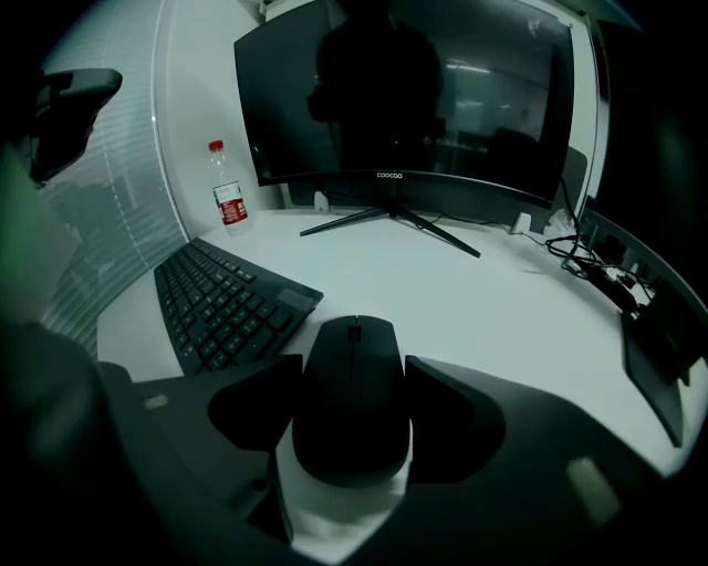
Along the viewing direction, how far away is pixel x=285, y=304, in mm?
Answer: 157 mm
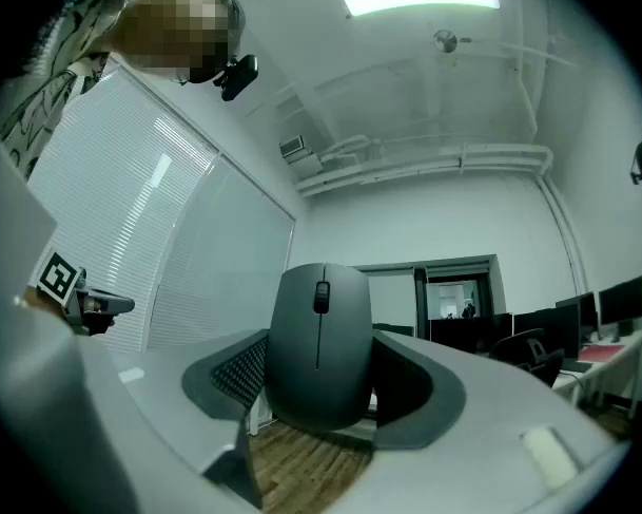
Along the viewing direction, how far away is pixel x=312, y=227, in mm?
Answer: 2216 mm
